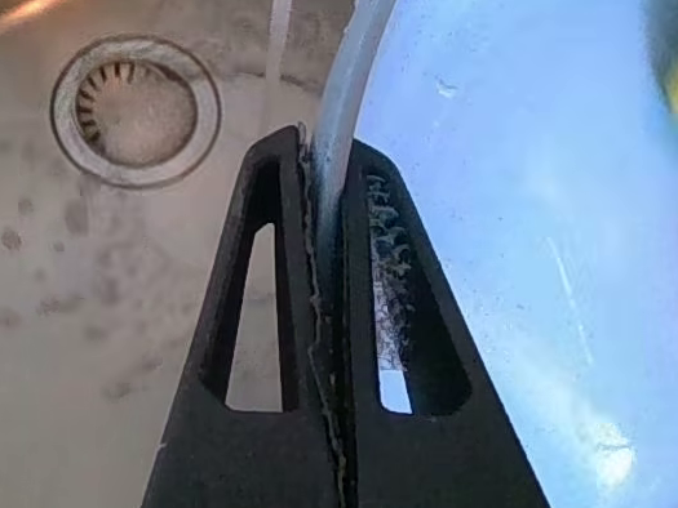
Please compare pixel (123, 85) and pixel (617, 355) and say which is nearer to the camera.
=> pixel (617, 355)
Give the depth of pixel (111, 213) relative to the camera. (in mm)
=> 524
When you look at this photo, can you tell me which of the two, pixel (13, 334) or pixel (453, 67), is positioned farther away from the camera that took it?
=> pixel (13, 334)
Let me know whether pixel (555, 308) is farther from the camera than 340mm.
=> No
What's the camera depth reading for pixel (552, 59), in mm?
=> 206
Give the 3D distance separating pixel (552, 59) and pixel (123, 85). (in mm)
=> 400
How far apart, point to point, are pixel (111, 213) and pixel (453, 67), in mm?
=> 378
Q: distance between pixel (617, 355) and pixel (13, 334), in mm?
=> 368
